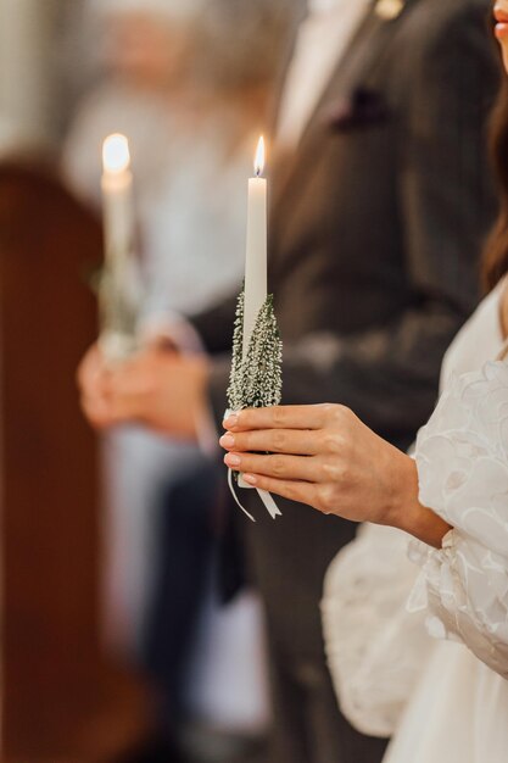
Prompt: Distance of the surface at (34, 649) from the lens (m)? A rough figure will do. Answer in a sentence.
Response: From where the picture was taken, the surface at (34, 649) is about 2.5 metres away.

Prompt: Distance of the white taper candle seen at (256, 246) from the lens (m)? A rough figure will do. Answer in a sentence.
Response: From where the picture was taken, the white taper candle seen at (256, 246) is about 1.2 metres away.

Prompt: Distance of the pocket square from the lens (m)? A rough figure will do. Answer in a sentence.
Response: From where the picture was taken, the pocket square is about 1.8 metres away.

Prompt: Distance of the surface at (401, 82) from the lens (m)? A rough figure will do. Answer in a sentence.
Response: From where the picture was taken, the surface at (401, 82) is about 1.8 metres away.

